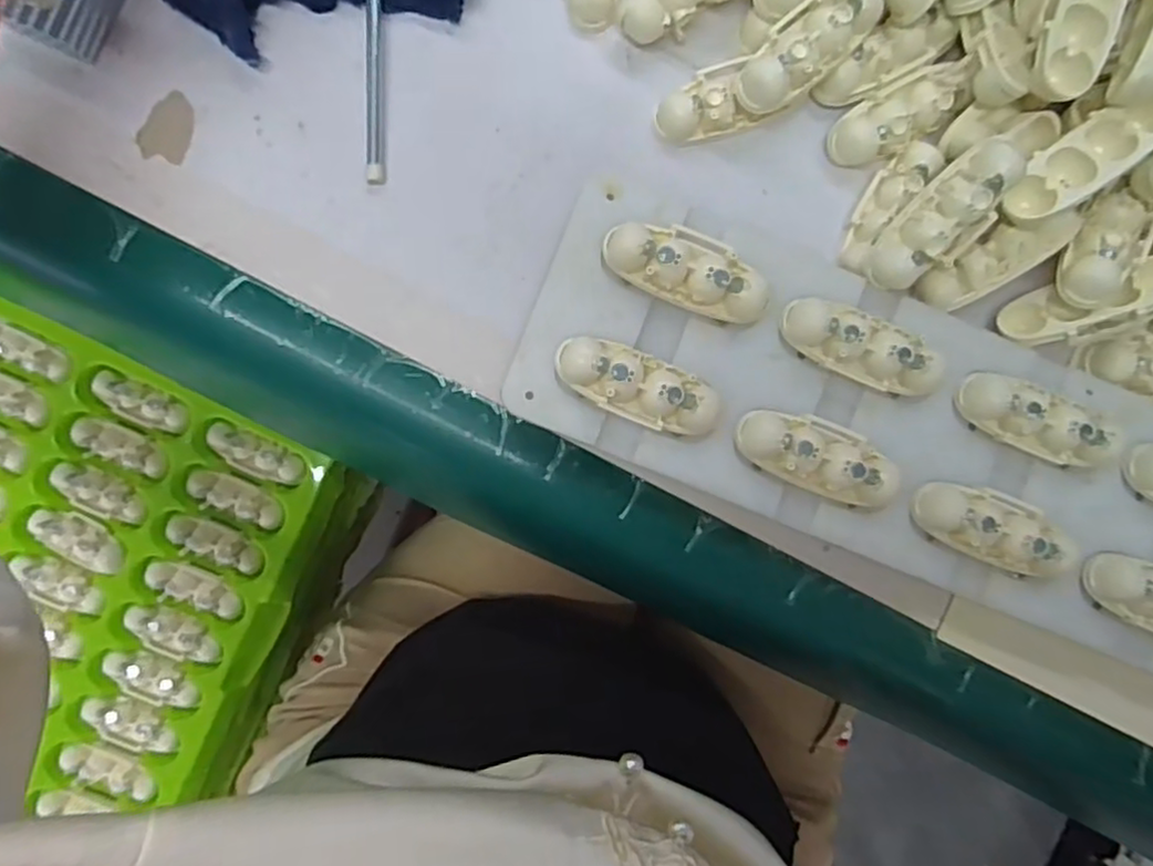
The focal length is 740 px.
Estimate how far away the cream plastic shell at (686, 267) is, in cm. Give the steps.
Endpoints: (606, 234), (767, 303)
True size ≈ 6.5 cm
Size in pixels = √((767 − 606)² + (303 − 234)²) = 175 px
Distance = focal length × true size ÷ size in pixels = 740 × 6.5 ÷ 175 = 27.5 cm
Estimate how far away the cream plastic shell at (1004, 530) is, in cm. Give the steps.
Endpoints: (913, 495), (1076, 562)
True size ≈ 6.7 cm
Size in pixels = √((1076 − 913)² + (562 − 495)²) = 176 px
Distance = focal length × true size ÷ size in pixels = 740 × 6.7 ÷ 176 = 28.2 cm
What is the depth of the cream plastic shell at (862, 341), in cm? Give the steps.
Endpoints: (782, 314), (940, 380)
True size ≈ 6.4 cm
Size in pixels = √((940 − 782)² + (380 − 314)²) = 171 px
Distance = focal length × true size ÷ size in pixels = 740 × 6.4 ÷ 171 = 27.7 cm
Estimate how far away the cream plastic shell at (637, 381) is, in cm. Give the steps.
Endpoints: (556, 351), (717, 421)
True size ≈ 6.5 cm
Size in pixels = √((717 − 556)² + (421 − 351)²) = 176 px
Distance = focal length × true size ÷ size in pixels = 740 × 6.5 ÷ 176 = 27.3 cm
